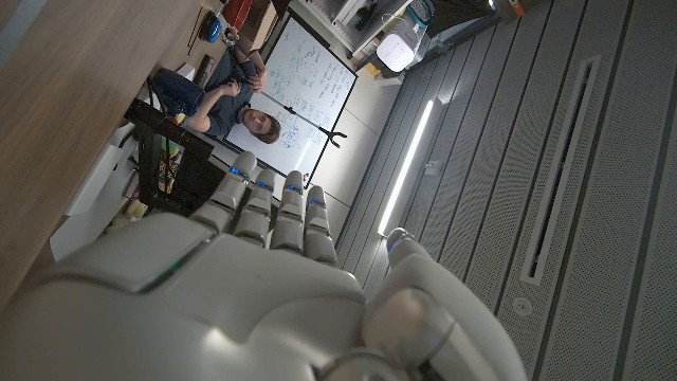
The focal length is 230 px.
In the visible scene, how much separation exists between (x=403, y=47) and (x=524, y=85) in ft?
3.031

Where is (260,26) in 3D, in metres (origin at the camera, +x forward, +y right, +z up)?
(1.020, -0.319, 0.680)

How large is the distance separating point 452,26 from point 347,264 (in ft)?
7.534

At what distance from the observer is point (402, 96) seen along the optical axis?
9.115 ft

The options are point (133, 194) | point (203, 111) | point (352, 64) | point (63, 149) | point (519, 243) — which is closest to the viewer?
point (63, 149)

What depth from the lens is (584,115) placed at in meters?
1.210

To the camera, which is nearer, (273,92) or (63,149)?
(63,149)

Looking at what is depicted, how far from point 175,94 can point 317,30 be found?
218.1 cm

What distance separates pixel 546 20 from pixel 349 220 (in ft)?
6.966

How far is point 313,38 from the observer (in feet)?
6.830

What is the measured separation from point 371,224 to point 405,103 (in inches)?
54.51

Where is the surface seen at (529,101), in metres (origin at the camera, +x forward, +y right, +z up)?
(1.489, 1.241, 0.558)

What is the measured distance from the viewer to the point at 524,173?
4.388 ft

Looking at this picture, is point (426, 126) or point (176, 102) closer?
point (176, 102)

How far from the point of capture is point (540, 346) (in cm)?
99.7

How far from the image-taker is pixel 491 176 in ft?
4.895

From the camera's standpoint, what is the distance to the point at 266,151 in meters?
1.981

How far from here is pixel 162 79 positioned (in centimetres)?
59.2

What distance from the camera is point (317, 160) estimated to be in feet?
7.171

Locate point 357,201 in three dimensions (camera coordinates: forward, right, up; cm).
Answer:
(260.1, 25.6, -5.6)

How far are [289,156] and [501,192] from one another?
1.580 meters

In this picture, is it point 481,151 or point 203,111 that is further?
point 481,151

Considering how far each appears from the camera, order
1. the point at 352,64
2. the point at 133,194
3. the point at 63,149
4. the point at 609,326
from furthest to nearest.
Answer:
the point at 352,64, the point at 609,326, the point at 133,194, the point at 63,149
